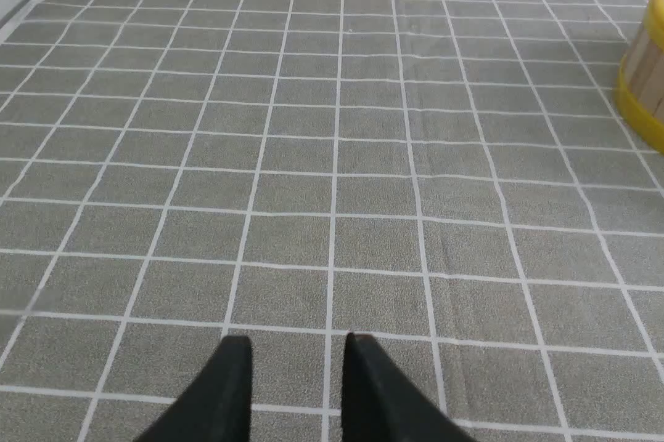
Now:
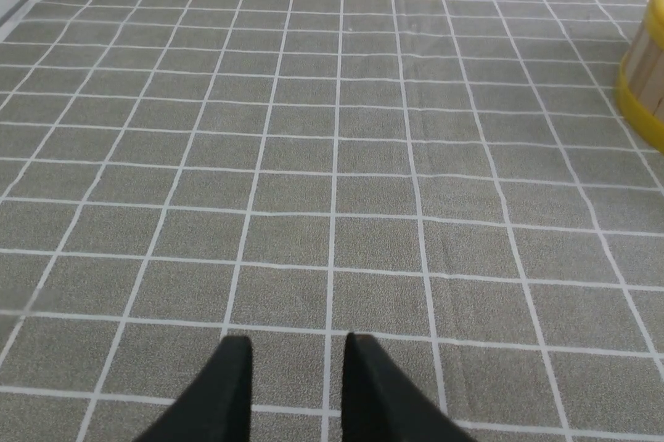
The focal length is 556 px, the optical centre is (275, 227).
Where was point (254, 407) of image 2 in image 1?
[255, 406]
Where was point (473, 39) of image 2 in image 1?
[473, 39]
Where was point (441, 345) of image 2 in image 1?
[440, 345]
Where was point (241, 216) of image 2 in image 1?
[241, 216]
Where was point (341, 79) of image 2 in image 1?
[341, 80]
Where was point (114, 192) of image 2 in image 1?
[115, 193]
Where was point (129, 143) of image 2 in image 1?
[129, 144]
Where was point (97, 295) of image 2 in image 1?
[98, 295]
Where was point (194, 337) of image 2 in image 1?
[195, 337]
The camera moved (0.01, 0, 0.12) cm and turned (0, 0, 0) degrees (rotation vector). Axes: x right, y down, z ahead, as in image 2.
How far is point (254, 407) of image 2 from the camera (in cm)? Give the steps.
Match in image 1: (255, 406)
Lens distortion: small
Corrected for the turn = (255, 406) rotated by (0, 0, 0) degrees = (255, 406)
Parallax in x = 255 - 254 = 1 px, too small to triangulate
Depth by eye ~ 23.6 cm
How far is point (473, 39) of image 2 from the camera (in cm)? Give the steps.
Match in image 1: (473, 39)
Lens distortion: small
Corrected for the turn = (473, 39) rotated by (0, 0, 0) degrees = (473, 39)
Parallax in x = 473 - 473 = 0 px, too small to triangulate
Depth by eye ~ 47.9 cm
